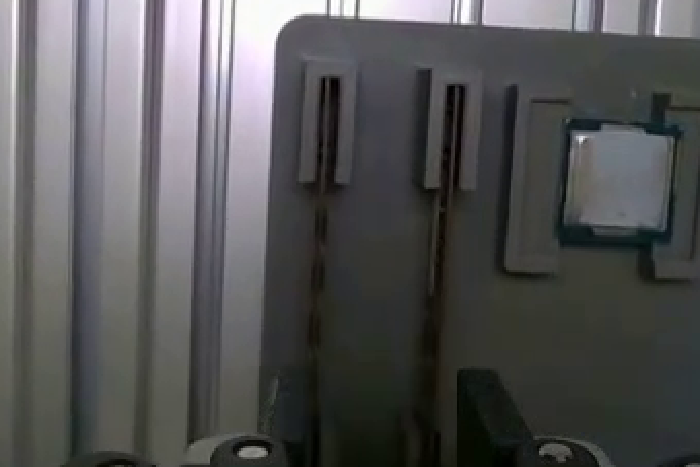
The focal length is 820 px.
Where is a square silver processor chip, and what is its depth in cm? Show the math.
Location: (620, 163)
Edge pixels: (614, 235), (623, 126)
Apparent span = √((623 - 614)² + (235 - 126)²) = 109 px
Actual span ≈ 3.3 cm
Depth = focal length × actual span / apparent span = 820 × 3.3 / 109 = 24.8 cm
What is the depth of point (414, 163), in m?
0.251
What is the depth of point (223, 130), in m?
0.259
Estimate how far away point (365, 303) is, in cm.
25.5
